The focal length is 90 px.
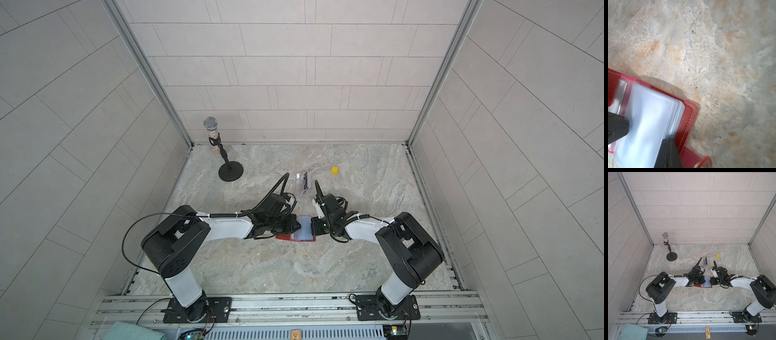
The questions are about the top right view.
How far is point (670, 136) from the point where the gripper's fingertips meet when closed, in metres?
0.009

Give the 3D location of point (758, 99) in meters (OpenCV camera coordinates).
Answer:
(0.051, 0.012, 0.091)

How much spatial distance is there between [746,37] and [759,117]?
0.062 meters

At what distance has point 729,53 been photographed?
0.320 ft

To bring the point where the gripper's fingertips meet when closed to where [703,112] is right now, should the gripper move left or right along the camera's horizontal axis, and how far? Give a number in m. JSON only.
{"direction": "right", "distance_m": 0.035}

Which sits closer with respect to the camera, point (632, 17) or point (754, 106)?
point (754, 106)

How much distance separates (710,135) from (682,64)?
0.072 m

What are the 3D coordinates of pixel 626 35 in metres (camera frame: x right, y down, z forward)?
(-0.093, -0.066, 0.120)

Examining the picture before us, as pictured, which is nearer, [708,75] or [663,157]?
[663,157]

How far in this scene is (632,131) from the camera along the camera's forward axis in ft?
0.320

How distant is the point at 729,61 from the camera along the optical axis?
0.319 feet

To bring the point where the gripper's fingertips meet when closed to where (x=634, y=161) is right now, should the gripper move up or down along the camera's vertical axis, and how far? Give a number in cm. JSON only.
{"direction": "down", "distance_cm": 3.1}

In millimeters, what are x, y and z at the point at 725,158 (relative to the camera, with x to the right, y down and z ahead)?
(29, 62, 90)

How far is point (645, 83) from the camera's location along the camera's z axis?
4.25 inches

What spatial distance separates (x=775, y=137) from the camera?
0.287 ft

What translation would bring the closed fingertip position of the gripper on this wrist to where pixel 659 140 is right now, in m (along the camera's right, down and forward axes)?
(-0.009, 0.000, 0.006)

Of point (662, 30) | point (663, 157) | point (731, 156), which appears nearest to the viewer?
point (663, 157)

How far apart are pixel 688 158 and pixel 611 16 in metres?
0.213

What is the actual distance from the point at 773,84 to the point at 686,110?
7.0 cm

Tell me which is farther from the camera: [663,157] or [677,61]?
[677,61]

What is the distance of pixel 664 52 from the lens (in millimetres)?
108

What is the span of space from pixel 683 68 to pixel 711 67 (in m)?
0.027

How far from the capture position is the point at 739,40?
9.8cm

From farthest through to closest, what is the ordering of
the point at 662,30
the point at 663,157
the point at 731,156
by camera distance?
the point at 662,30 > the point at 731,156 > the point at 663,157

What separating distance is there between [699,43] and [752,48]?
4.3cm

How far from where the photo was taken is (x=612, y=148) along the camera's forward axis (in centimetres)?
10.7

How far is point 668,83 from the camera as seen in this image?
0.104 m
